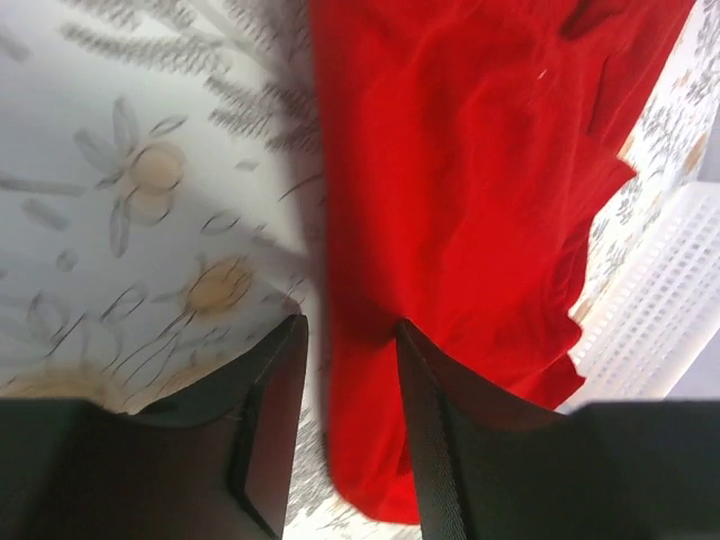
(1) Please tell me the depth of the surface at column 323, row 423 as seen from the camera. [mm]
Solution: About 205 mm.
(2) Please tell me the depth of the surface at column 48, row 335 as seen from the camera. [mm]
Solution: About 95 mm.
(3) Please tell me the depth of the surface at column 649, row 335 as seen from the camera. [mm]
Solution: About 643 mm.
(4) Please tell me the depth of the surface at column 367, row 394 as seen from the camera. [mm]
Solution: About 190 mm.
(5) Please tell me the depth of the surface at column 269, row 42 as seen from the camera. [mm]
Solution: About 95 mm.
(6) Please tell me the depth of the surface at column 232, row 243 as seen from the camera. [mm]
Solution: About 116 mm.
